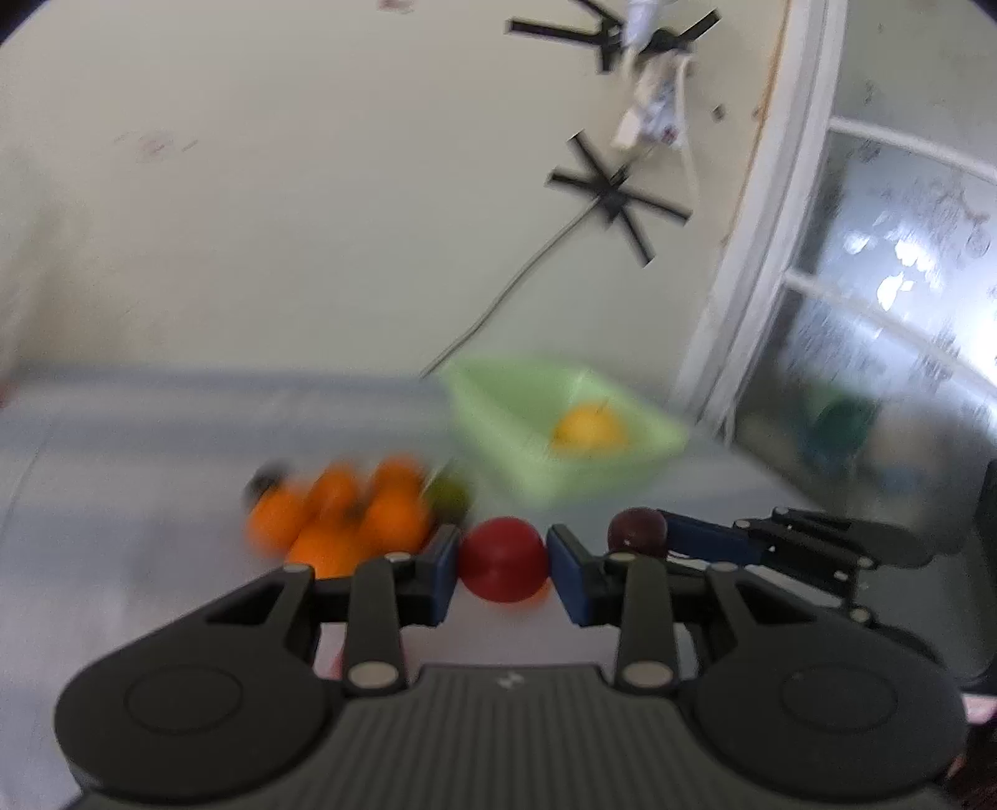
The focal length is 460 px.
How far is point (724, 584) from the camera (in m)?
0.09
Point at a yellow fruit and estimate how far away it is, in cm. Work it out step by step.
Position in the image: (590, 428)
Opposite edges: (555, 428), (624, 426)
Apparent size = √((624 − 555)² + (428 − 426)²) = 69 px
Actual size ≈ 5.5 cm
Depth = focal length × actual size / apparent size = 460 × 5.5 / 69 = 36.7 cm
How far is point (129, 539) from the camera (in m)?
0.19
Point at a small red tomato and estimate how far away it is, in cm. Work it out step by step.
Position in the image: (503, 564)
Opposite edges: (503, 517), (503, 602)
Apparent size = 602 − 517 = 85 px
Actual size ≈ 2.8 cm
Depth = focal length × actual size / apparent size = 460 × 2.8 / 85 = 15.2 cm
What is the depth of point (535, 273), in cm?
52.1
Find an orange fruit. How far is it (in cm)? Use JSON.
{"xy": [396, 521], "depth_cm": 23.6}
